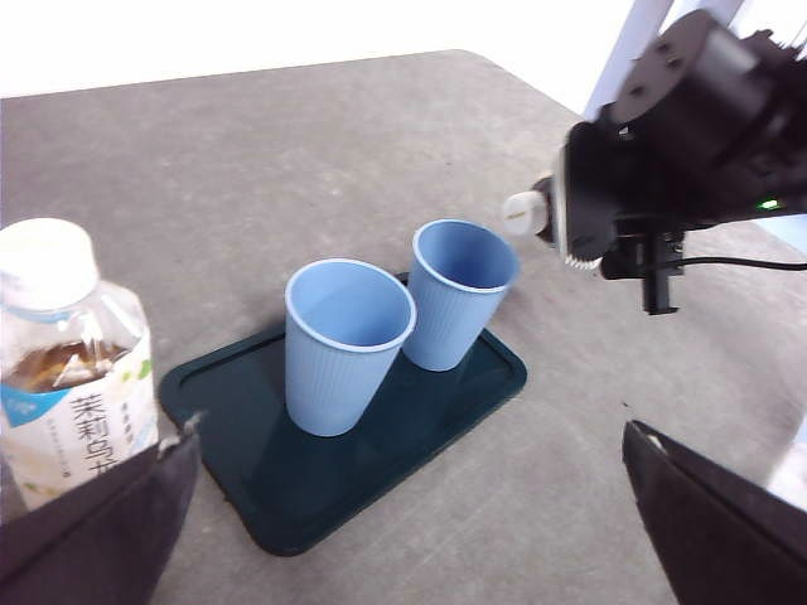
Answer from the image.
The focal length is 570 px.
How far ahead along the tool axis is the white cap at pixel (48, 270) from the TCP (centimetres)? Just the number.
7.9
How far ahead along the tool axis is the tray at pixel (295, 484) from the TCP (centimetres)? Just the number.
21.1
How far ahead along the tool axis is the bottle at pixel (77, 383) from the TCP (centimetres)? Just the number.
8.2
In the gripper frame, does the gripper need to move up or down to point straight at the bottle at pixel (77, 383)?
down
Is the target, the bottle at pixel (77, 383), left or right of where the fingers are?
left
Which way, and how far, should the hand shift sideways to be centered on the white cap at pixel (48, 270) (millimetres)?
left by 122
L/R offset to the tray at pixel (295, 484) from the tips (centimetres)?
left by 7.9
